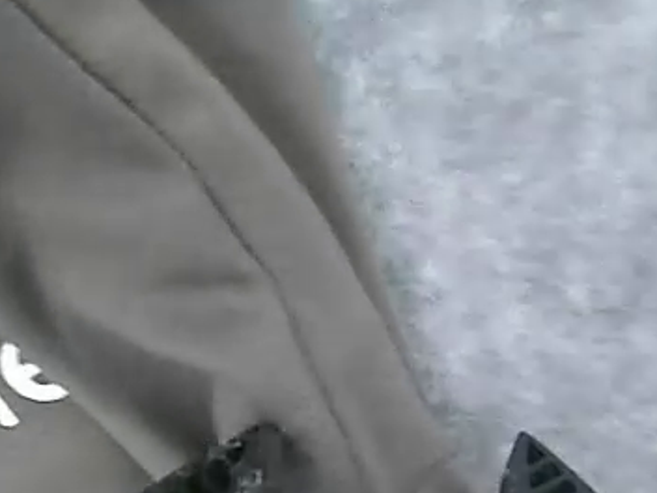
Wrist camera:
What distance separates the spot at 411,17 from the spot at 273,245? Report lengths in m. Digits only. 0.049
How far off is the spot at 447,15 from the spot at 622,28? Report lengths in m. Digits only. 0.033
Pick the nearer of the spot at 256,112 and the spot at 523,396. spot at 256,112
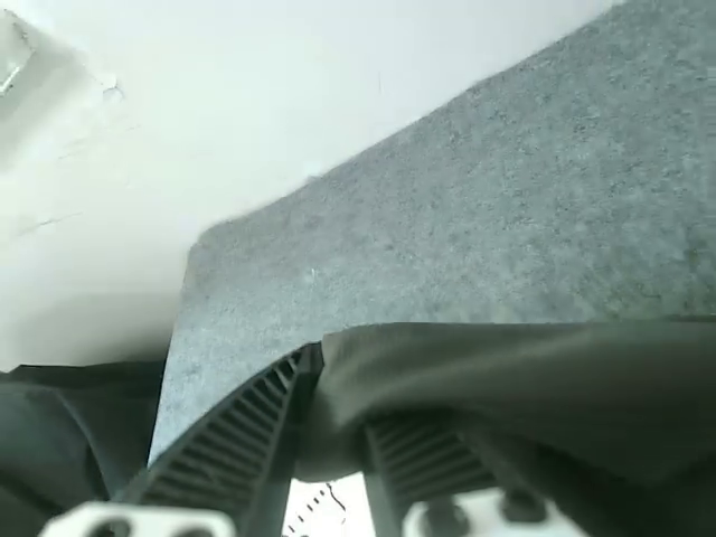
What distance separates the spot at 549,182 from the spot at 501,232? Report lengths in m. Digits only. 0.042
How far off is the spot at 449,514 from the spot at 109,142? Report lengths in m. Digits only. 0.487
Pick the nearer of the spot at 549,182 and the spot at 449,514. spot at 449,514
